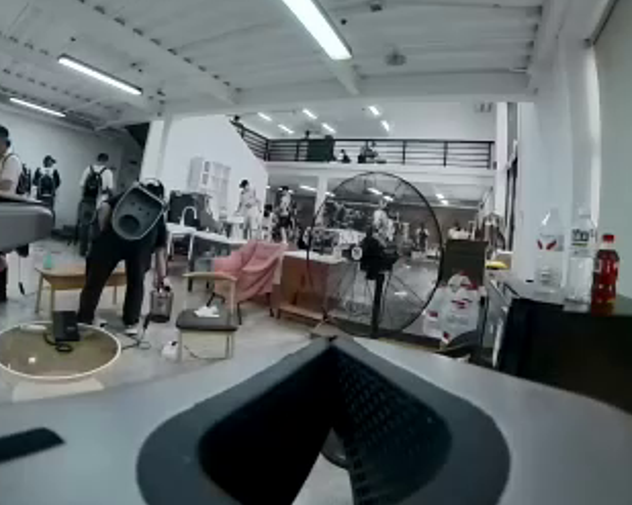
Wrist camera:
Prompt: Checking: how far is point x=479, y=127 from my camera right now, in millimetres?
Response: 4706 millimetres

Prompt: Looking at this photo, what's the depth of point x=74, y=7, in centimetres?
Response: 203.0 centimetres

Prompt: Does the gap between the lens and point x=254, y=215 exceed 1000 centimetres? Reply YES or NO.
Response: NO

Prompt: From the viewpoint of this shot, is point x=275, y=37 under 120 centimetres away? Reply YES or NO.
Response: NO

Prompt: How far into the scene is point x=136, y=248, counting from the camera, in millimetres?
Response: 2390 millimetres

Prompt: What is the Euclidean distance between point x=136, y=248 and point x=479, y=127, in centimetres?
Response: 538.3 centimetres

